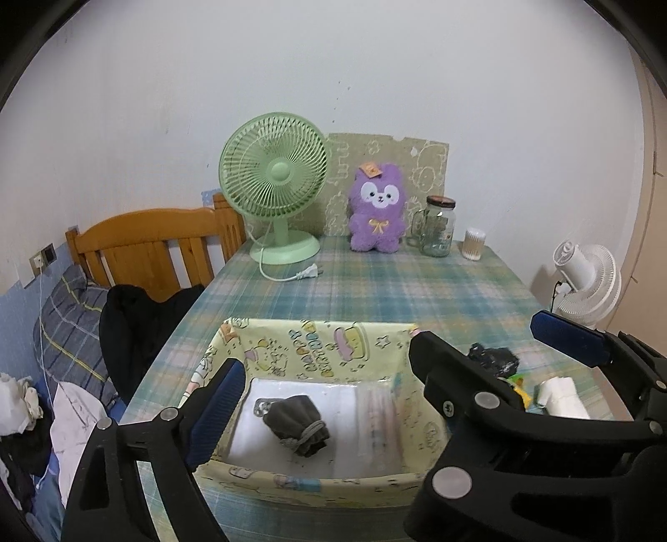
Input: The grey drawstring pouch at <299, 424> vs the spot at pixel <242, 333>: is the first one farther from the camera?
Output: No
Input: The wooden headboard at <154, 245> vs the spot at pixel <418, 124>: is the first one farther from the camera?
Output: Yes
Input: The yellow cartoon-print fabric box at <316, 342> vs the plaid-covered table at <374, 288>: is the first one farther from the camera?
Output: No
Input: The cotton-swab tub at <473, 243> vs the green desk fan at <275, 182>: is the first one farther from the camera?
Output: Yes
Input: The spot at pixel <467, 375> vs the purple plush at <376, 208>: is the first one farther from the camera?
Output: No
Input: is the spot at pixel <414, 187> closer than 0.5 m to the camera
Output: No
